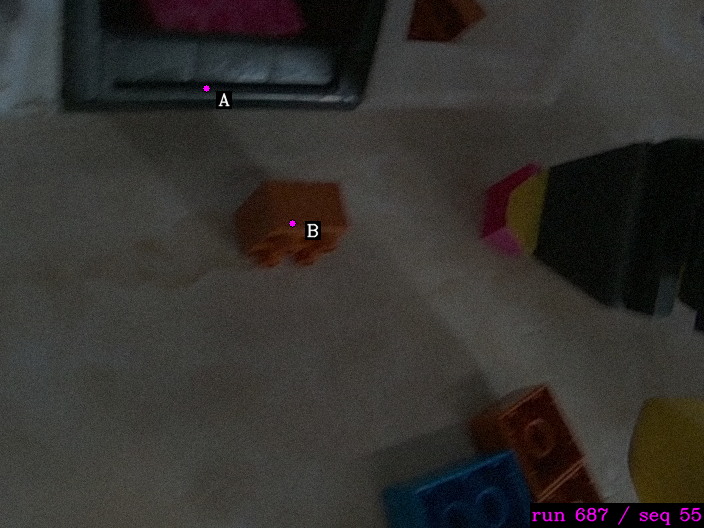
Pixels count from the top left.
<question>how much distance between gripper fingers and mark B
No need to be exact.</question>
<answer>0.14 m</answer>
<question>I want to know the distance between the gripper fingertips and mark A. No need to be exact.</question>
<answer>0.16 m</answer>
